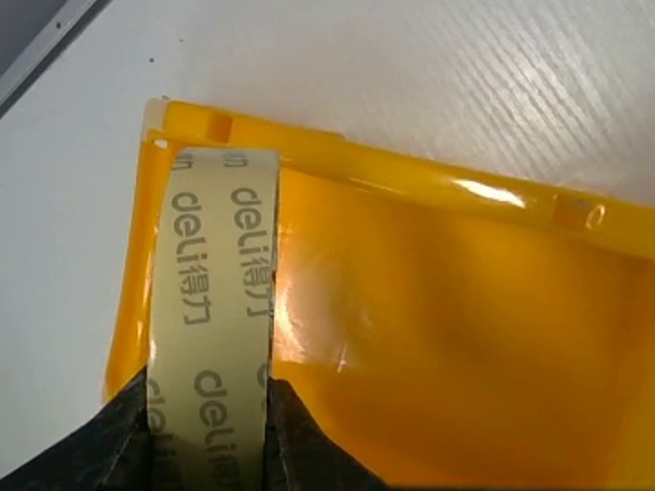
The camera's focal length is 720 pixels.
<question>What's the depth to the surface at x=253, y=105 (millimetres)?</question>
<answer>~271 millimetres</answer>
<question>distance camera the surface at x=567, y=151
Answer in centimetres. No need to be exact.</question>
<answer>~24 centimetres</answer>
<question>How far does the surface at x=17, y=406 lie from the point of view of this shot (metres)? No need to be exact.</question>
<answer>~0.32 metres</answer>
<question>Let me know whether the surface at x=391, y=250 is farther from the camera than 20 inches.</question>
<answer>no</answer>
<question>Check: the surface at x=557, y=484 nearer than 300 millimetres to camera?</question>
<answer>yes</answer>
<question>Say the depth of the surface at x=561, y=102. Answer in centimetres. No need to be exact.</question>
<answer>~24 centimetres</answer>
